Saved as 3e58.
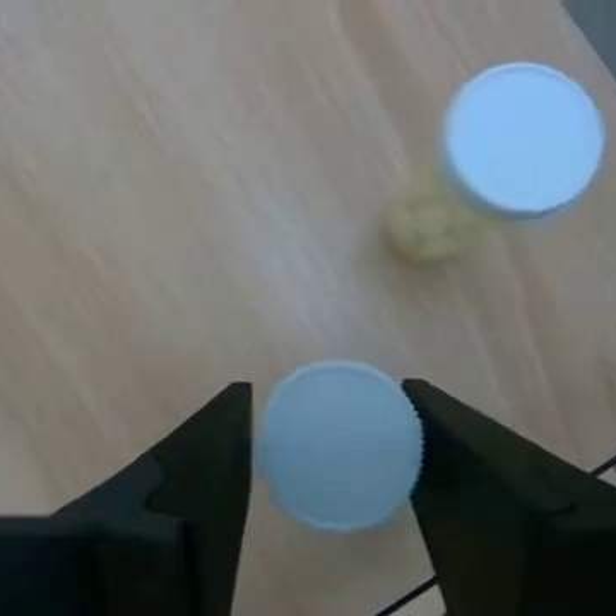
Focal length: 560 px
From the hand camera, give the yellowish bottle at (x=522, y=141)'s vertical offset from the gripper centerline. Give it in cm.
5.0 up
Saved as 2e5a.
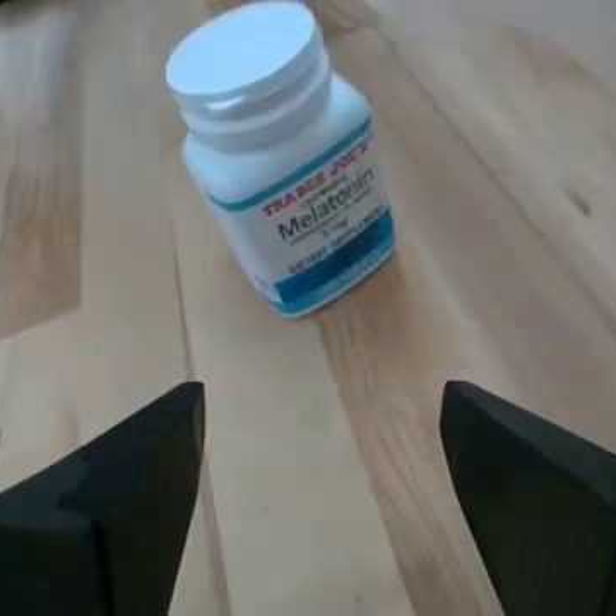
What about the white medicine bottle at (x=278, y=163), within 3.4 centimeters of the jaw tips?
No
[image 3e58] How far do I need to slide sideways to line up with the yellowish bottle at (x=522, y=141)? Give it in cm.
3.0 right
